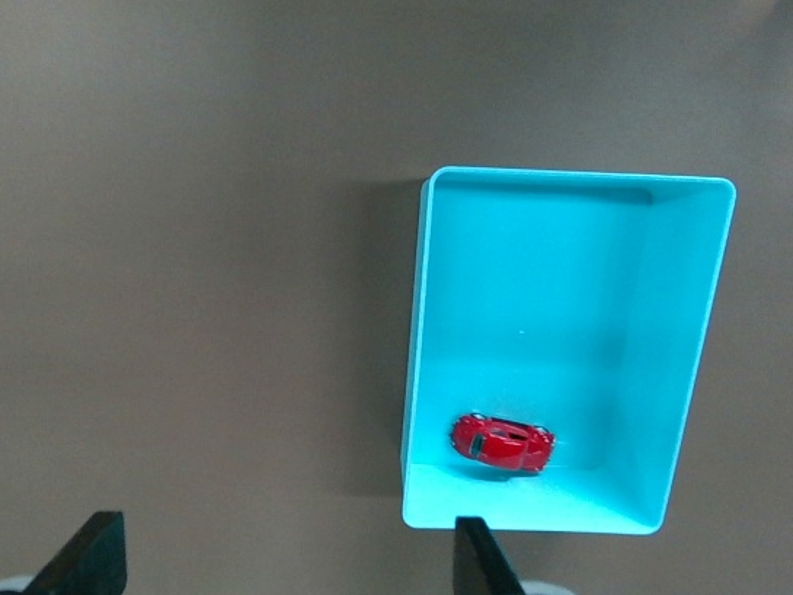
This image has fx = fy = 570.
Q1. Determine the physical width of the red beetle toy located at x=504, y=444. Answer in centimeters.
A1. 4.6 centimeters

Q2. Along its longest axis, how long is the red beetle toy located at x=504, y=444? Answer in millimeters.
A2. 99 millimeters

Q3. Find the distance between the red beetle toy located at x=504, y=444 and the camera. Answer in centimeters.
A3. 54.9 centimeters

